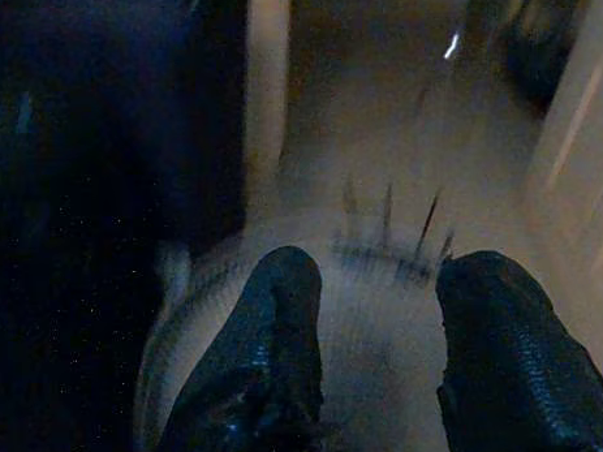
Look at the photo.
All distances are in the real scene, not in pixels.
Q1. What is the direct line distance between pixel x=308, y=430 and pixel x=581, y=124?
A1. 1163 mm

Q2. Is pixel x=291, y=268 more distant from the camera than 50 mm? Reply YES or NO.
A2. YES

Q3. Is pixel x=231, y=8 more distant from the camera than 1000 mm? Reply YES or NO.
A3. NO

Q4. How much farther into the scene does pixel x=581, y=124 lie than pixel x=554, y=378?
A4. 991 mm

Q5. Report the depth value at pixel x=452, y=387.
A5. 86 mm

Q6. What distance separates pixel x=452, y=387 from pixel x=272, y=352?
A6. 35 mm

Q7. Can you tell how far pixel x=308, y=430 is from the camera?
A7. 68 mm

